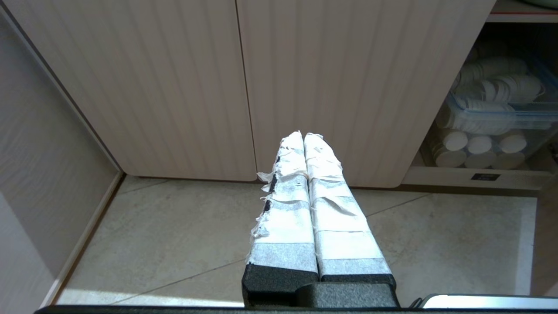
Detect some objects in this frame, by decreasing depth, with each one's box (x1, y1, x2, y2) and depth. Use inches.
1. beige wooden cabinet: [402, 0, 558, 191], 36.3 in
2. white paper cup: [434, 147, 467, 167], 32.8 in
3. white paper cup: [509, 58, 528, 74], 32.7 in
4. white paper cup: [464, 150, 497, 169], 32.4 in
5. white paper cup: [492, 152, 525, 170], 32.2 in
6. white paper cup: [513, 75, 544, 103], 30.9 in
7. clear plastic container: [425, 125, 558, 170], 30.7 in
8. white paper cup: [466, 135, 492, 154], 30.7 in
9. white paper cup: [439, 129, 468, 151], 30.6 in
10. white paper cup: [494, 75, 519, 98], 30.2 in
11. white paper cup: [481, 80, 496, 102], 29.8 in
12. white paper cup: [496, 130, 527, 154], 29.8 in
13. clear plastic container: [436, 50, 558, 135], 27.3 in
14. beige wooden cabinet: [4, 0, 494, 188], 24.7 in

